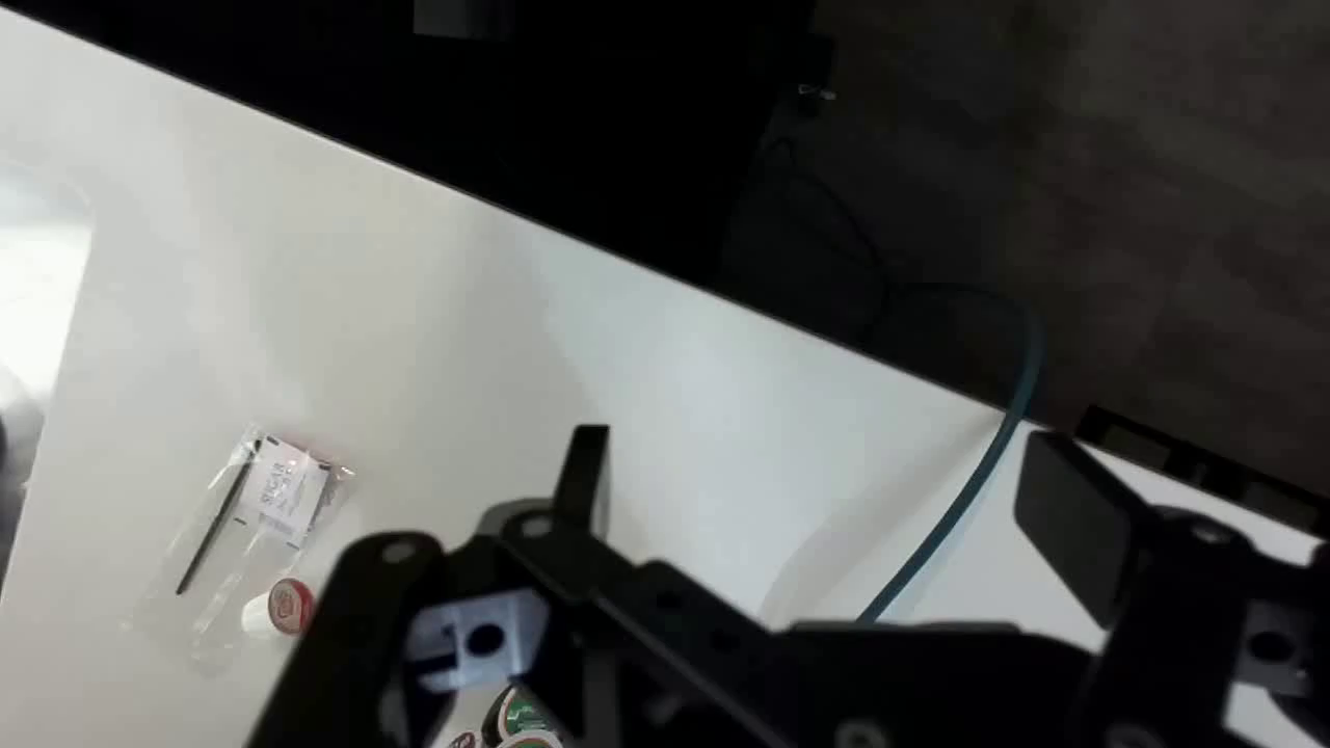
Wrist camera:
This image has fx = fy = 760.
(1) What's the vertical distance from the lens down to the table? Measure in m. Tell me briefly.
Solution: The camera is at 0.449 m.
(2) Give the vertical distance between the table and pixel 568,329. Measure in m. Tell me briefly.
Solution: It's 0.000 m up.
